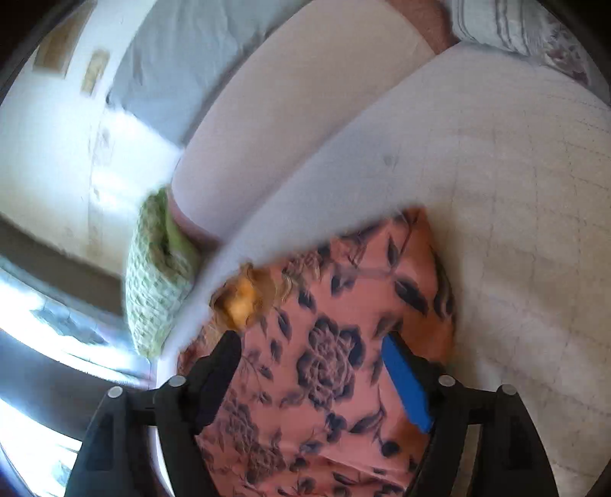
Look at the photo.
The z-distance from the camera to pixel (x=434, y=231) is 17.2 cm.
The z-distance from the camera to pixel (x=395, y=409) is 11.8 cm.
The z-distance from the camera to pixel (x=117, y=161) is 50.6 cm.
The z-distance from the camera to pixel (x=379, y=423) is 12.2 cm.
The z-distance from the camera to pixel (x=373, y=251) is 18.3 cm.
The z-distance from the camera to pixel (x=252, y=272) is 33.1 cm.
